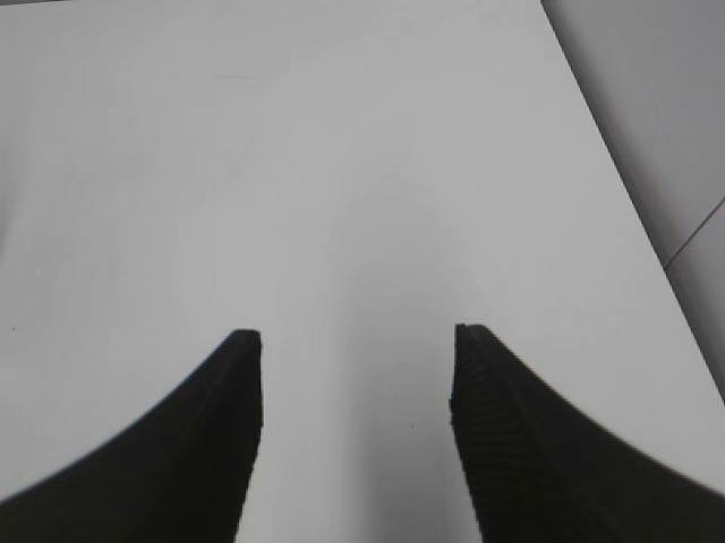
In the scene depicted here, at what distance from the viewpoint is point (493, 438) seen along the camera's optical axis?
3.65 inches

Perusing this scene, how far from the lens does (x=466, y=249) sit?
0.423 m

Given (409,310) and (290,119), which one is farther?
(290,119)

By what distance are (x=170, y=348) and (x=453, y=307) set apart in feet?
0.656

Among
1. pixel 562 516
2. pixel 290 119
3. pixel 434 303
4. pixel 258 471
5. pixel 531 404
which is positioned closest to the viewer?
pixel 562 516

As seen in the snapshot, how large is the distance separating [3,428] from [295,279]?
0.682ft

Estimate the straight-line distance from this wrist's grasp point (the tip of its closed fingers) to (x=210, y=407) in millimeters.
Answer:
42

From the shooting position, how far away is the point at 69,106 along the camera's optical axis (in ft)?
1.616

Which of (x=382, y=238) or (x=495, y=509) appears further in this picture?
(x=382, y=238)

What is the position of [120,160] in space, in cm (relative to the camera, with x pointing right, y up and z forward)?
(-20.2, 7.5, 46.3)

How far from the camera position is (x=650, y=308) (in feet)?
1.306

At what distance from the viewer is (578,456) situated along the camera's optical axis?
0.072 meters

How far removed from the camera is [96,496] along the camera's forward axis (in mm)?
64

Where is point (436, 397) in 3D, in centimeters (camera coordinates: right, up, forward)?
(4.7, -9.7, 36.8)

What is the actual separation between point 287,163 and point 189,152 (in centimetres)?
8.3

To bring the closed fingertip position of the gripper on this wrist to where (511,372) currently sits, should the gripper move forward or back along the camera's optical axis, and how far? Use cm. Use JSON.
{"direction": "back", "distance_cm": 2.6}

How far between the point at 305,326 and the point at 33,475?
189mm

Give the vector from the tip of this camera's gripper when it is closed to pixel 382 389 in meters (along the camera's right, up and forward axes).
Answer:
(0.013, -0.067, 0.250)

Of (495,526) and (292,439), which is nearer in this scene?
(495,526)

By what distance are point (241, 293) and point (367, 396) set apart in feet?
0.387

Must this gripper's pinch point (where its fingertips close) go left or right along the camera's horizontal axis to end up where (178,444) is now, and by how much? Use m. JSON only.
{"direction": "left", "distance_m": 0.024}

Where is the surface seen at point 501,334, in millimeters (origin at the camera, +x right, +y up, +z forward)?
(95, -58, 389)

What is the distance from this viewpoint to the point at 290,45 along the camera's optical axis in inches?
21.02

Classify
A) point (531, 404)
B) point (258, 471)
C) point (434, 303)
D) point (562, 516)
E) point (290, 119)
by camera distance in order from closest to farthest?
point (562, 516) → point (531, 404) → point (258, 471) → point (434, 303) → point (290, 119)

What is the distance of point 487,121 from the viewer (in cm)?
48.6

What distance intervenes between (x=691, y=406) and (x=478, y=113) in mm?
279

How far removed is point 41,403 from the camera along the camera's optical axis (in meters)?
0.365
